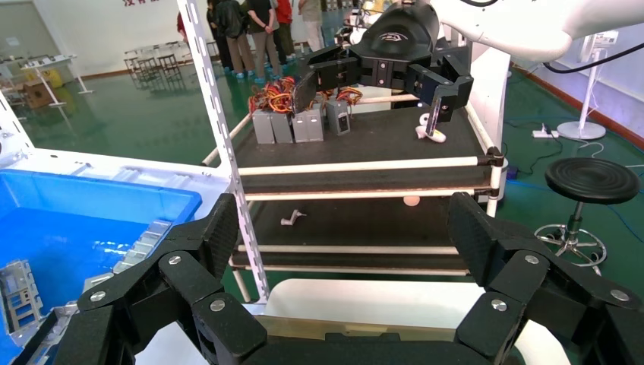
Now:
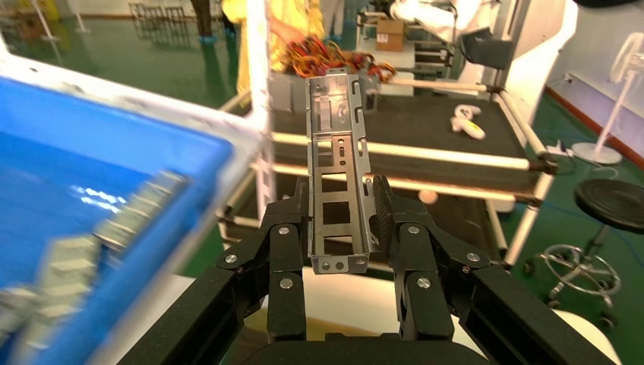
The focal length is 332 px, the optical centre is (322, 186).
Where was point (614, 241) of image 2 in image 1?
[604, 213]
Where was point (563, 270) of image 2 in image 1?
[556, 248]
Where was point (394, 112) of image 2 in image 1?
[364, 130]
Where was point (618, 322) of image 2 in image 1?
hidden
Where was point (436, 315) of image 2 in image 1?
on the gripper
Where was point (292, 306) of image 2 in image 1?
on the gripper
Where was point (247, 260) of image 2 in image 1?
on the gripper
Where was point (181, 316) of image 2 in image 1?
on the gripper
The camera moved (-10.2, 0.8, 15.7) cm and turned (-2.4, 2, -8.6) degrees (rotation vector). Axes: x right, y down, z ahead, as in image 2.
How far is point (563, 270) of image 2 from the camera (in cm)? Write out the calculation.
Same point in image 1: (556, 248)
Lens distortion: small
Without the rotation = (556, 248) rotated by (2.4, -2, 8.6) degrees = (527, 265)
Disparity in x = 527 - 563 = -36 px
Pixels from centre = 527 - 322 = 205 px
Depth = (focal length · move right - pixels from centre · move ahead) / disparity = (332 · (-10.2) - 205 · 15.7) / (-36) = (-3386.4 - 3218.5) / (-36) = -6604.9 / (-36) = 183.5 cm
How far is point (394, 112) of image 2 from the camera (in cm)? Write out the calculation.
Same point in image 1: (364, 130)
Lens distortion: small
Without the rotation = (364, 130) rotated by (2.4, -2, 8.6) degrees = (362, 122)
Disparity in x = 362 - 394 = -32 px
Pixels from centre = 362 - 322 = 40 px
Depth = (focal length · move right - pixels from centre · move ahead) / disparity = (332 · (-10.2) - 40 · 15.7) / (-32) = (-3386.4 - 628) / (-32) = -4014.4 / (-32) = 125.5 cm
